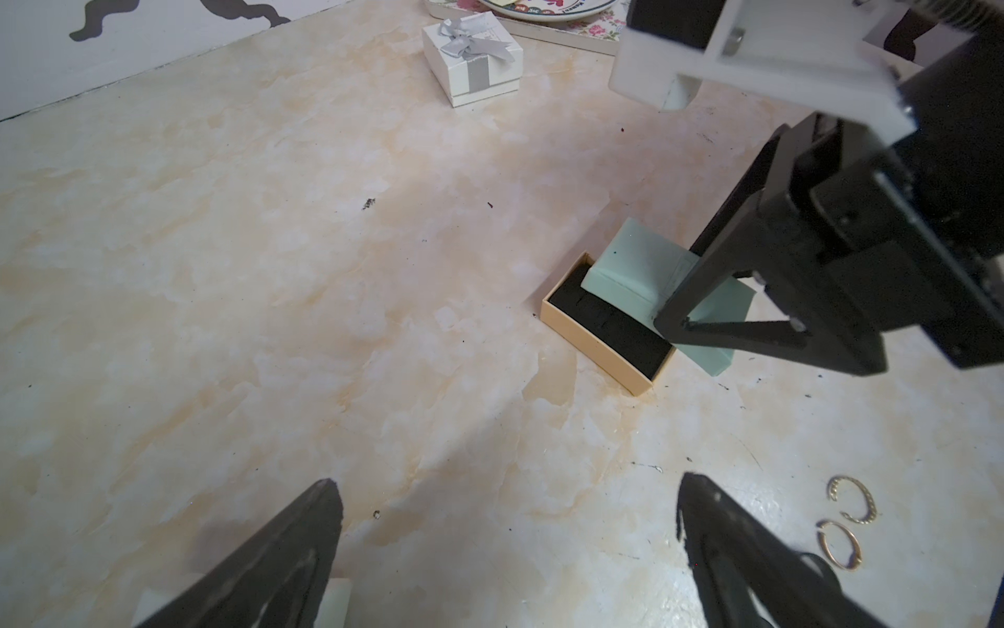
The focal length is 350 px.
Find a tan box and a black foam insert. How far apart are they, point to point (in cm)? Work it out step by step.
Tan box: pixel (559, 321), depth ≈ 22.2 cm
Black foam insert: pixel (643, 347), depth ≈ 20.5 cm
Gap across the image ≈ 4.8 cm
Depth gap = 22.2 − 20.5 = 1.7 cm
Straight-line distance = √(gap across the image² + depth gap²) = √(4.8² + 1.7²) = 5.1 cm
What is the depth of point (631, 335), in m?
0.210
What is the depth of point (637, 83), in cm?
13.2
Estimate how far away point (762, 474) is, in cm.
19.7
